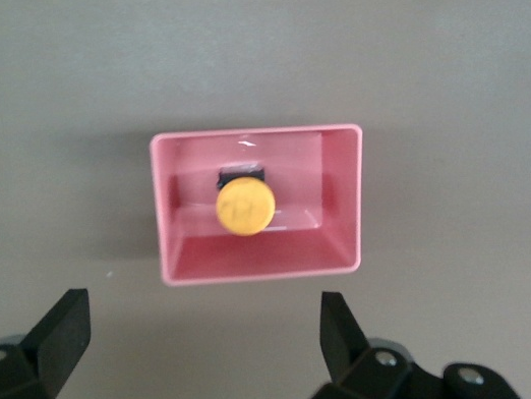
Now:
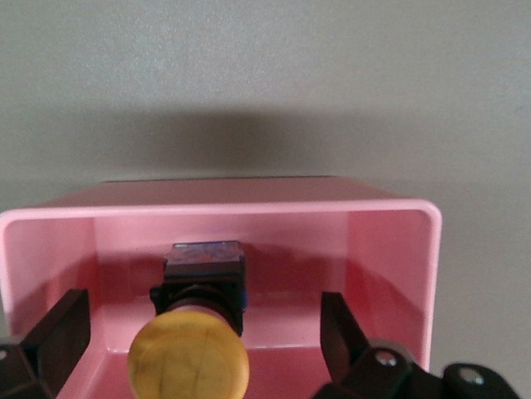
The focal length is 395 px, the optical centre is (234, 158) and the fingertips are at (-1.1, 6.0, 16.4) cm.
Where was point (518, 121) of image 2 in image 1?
[418, 91]
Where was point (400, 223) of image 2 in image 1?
[345, 141]
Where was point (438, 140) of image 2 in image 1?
[372, 103]
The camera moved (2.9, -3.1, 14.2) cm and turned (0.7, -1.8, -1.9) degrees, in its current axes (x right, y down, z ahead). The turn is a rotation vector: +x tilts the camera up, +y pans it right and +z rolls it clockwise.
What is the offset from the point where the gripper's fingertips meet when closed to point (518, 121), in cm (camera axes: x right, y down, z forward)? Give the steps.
Same point in image 1: (418, 91)
Lens distortion: small
Corrected for the turn = (418, 91) rotated by (-0.7, 1.8, 1.9) degrees = (435, 101)
Disparity in x = 435 − 518 = -83 px
Pixels from centre = 435 − 234 = 201 px
Depth = (focal length × move right − pixels from centre × move ahead) ÷ disparity = (395 × 2.9 − 201 × 14.2) ÷ (-83) = (1145.5 − 2854.2) ÷ (-83) = -1708.7 ÷ (-83) = 20.6 cm
Right of the camera ≈ 15.0 cm
Down from the camera ≈ -1.9 cm
From the fingertips = (right, down, depth) − fingertips = (15.0, -1.9, 20.6) − (-1.1, 6.0, 16.4) = (16.1, -7.9, 4.2) cm
If I closed now, would that point be between the fingertips? no
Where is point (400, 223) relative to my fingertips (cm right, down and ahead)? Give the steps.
Same point in image 1: (345, 141)
Lens distortion: small
Corrected for the turn = (345, 141) rotated by (-0.7, 1.8, 1.9) degrees = (359, 150)
Disparity in y = 150 − 223 = -73 px
Pixels from centre = 150 − 158 = -8 px
Depth = (focal length × move down − pixels from centre × move ahead) ÷ disparity = (395 × (-3.1) − (-8) × 14.2) ÷ (-73) = (-1224.5 − (-113.6)) ÷ (-73) = -1110.9 ÷ (-73) = 15.2 cm
Right of the camera = (x − centre x) × depth ÷ focal length = (400 − 234) × 15.2 ÷ 395 = 6.4 cm
Down from the camera = (y − centre y) × depth ÷ focal length = (223 − 158) × 15.2 ÷ 395 = 2.5 cm
From the fingertips = (right, down, depth) − fingertips = (6.4, 2.5, 15.2) − (-1.1, 6.0, 16.4) = (7.5, -3.5, -1.2) cm
If I closed now, would that point be between the fingertips? no
